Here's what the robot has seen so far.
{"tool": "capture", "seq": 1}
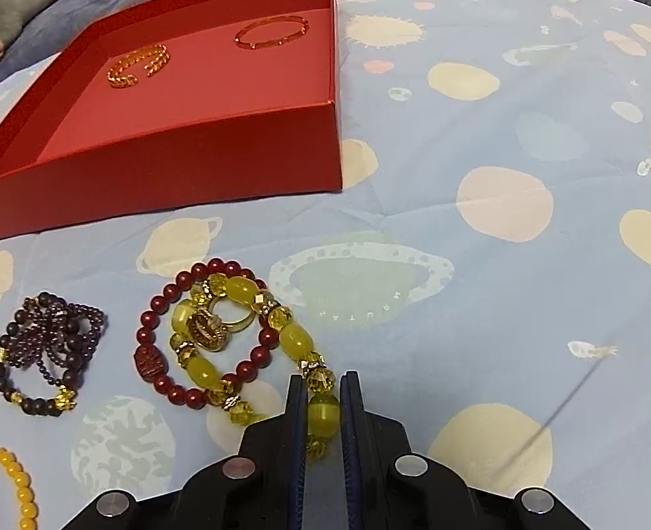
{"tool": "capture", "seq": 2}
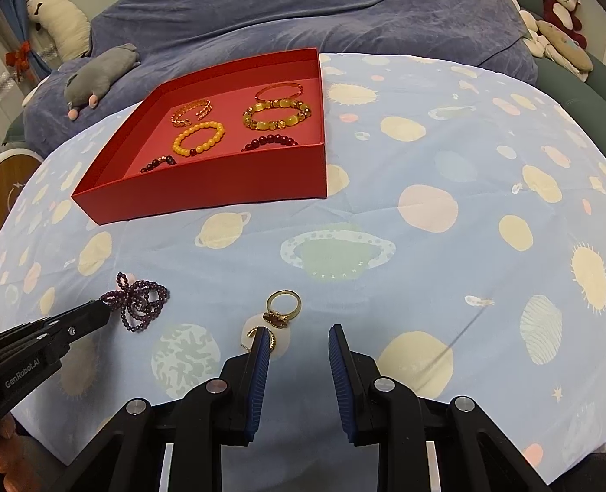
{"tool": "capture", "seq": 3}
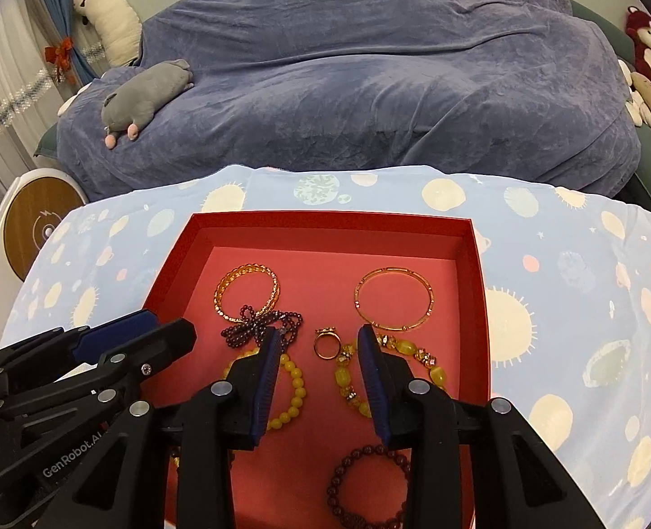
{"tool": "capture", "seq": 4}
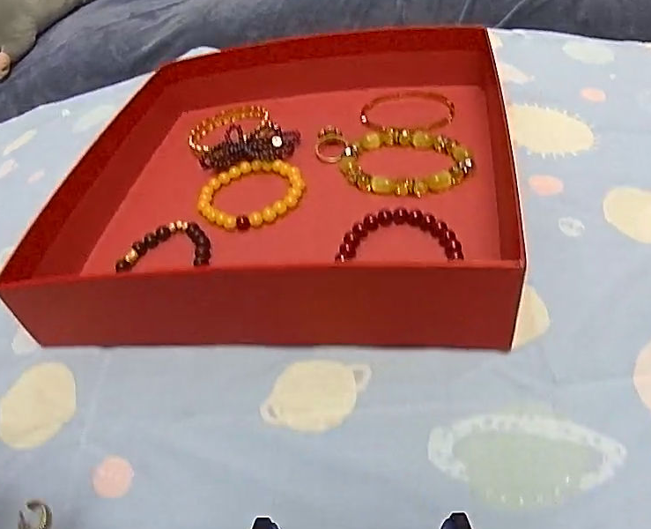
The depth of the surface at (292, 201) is 0.303 metres.
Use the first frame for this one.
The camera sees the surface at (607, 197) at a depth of 0.170 metres.
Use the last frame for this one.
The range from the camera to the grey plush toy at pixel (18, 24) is 0.961 metres.
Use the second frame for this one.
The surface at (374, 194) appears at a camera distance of 0.195 metres.
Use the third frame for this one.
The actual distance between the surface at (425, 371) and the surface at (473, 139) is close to 0.666 metres.
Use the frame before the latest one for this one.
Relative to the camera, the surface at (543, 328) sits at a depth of 0.173 metres.
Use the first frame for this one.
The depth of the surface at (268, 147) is 0.166 metres.
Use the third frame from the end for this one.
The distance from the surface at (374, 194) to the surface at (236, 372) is 0.157 metres.
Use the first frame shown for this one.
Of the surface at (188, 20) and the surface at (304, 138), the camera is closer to the surface at (304, 138).
